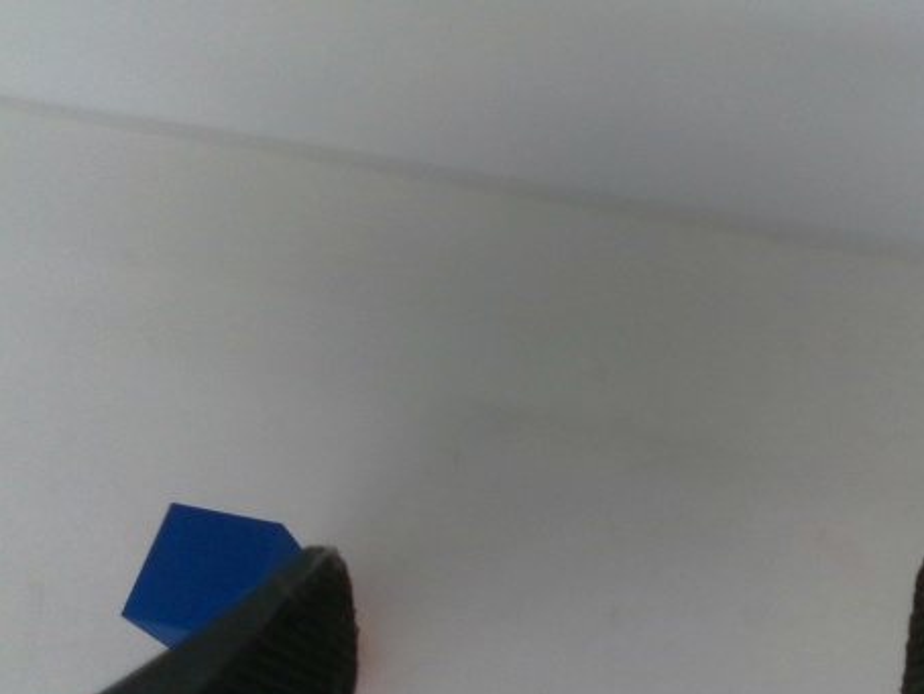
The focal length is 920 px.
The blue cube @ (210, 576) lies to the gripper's left.
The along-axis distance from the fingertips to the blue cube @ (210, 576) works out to 21.6 cm.
